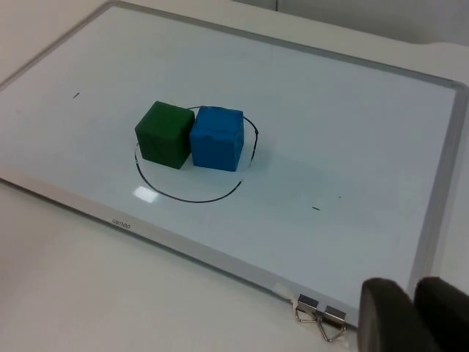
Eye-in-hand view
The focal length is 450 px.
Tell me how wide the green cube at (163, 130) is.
6.0 cm

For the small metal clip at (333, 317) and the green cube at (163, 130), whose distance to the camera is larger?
the green cube

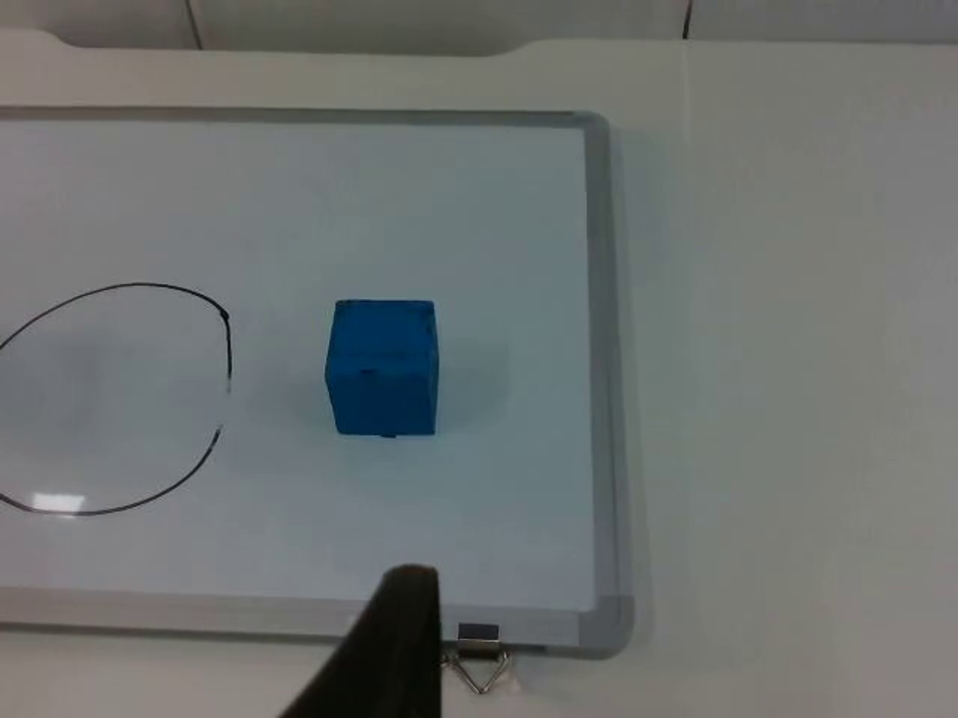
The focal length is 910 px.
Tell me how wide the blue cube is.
5.3 cm

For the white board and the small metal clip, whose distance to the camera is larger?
the white board

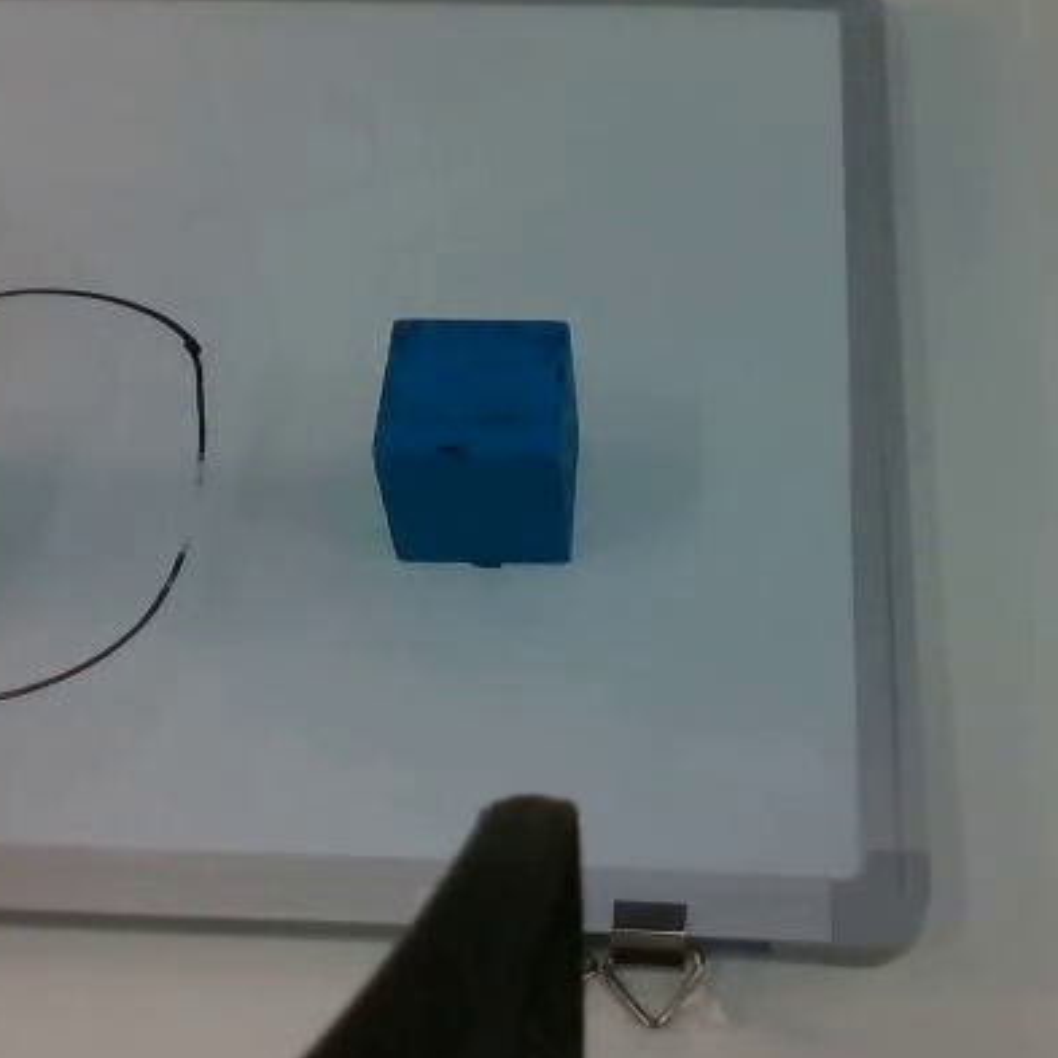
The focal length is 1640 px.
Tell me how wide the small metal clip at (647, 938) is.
2.4 cm

